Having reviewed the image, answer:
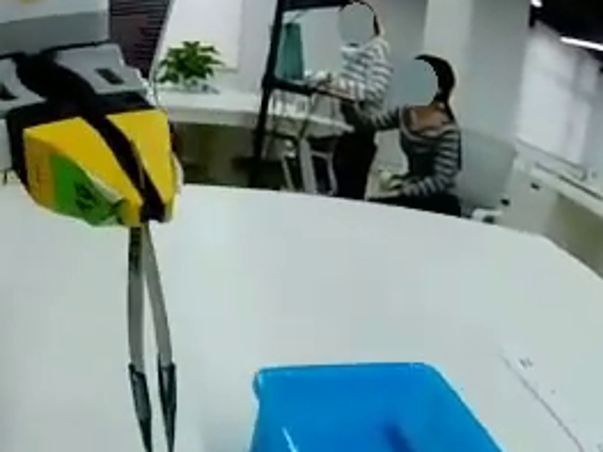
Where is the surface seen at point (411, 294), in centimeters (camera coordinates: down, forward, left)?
(7.0, 52.5, -12.3)

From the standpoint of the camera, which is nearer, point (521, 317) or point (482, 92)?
point (521, 317)

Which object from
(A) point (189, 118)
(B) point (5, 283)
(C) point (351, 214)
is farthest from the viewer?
(A) point (189, 118)

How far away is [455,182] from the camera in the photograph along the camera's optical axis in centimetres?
205.1

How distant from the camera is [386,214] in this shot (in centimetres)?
83.8

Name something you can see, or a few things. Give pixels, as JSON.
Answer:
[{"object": "tweezers", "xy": [141, 391]}]

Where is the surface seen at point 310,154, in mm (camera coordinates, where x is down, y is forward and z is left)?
(-350, 2377, -55)

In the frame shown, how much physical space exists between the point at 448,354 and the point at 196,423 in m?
0.251

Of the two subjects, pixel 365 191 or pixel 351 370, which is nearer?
pixel 351 370

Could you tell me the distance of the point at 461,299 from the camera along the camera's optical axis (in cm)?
55.1

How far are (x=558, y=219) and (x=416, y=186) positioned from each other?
1364 millimetres

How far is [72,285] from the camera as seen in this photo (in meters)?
0.389

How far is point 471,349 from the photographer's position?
17.27 inches

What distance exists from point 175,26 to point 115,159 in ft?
14.478

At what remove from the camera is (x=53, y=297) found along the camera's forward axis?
0.363 meters

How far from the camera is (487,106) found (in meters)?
4.027

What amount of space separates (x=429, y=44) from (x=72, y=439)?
4568 mm

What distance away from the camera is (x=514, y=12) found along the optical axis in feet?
12.489
